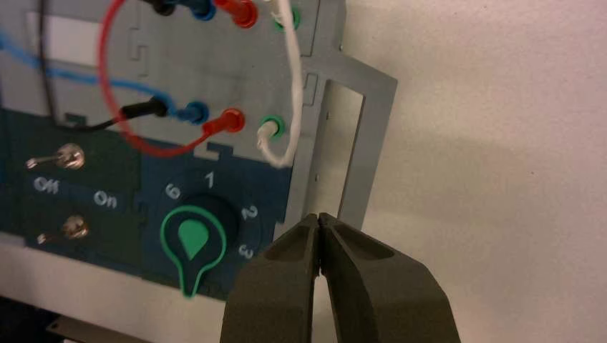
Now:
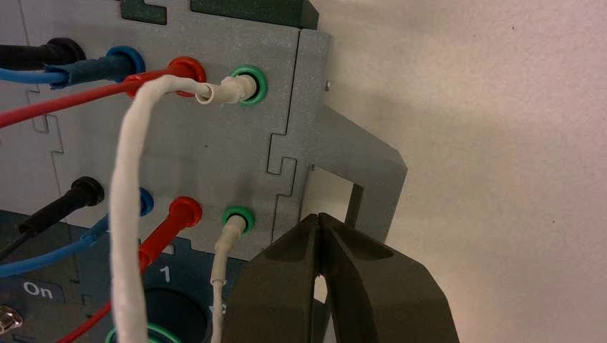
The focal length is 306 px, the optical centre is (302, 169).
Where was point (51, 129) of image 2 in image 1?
[142, 56]
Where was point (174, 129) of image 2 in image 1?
[230, 53]
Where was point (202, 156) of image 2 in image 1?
[248, 74]
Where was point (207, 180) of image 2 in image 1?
[251, 93]
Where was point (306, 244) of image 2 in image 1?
on the gripper
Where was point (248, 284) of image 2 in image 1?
on the gripper
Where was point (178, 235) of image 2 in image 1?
[224, 143]
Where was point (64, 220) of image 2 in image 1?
[137, 133]
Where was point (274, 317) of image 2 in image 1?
on the gripper
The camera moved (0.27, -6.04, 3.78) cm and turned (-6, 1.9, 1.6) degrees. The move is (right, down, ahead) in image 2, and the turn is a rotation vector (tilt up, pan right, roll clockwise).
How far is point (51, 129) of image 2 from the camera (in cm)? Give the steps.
In image 1: (142, 56)
Lens distortion: small
Without the rotation = (142, 56) rotated by (6, -1.9, -1.6) degrees = (117, 20)
Parallax in y = 20 − 129 = -109 px
Pixels from centre = 20 − 169 = -149 px
Depth = (focal length × move down − pixels from centre × move ahead) ÷ parallax = (306 × (-6.04) − (-149) × 3.78) ÷ (-109) = (-1848.24 − (-563.22)) ÷ (-109) = -1285.02 ÷ (-109) = 11.8 cm
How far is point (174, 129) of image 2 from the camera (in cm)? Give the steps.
In image 1: (230, 53)
Lens distortion: small
Without the rotation = (230, 53) rotated by (6, -1.9, -1.6) degrees = (212, 16)
Parallax in y = 16 − 129 = -113 px
Pixels from centre = 16 − 169 = -153 px
Depth = (focal length × move down − pixels from centre × move ahead) ÷ parallax = (306 × (-6.04) − (-153) × 3.78) ÷ (-113) = (-1848.24 − (-578.34)) ÷ (-113) = -1269.9 ÷ (-113) = 11.2 cm
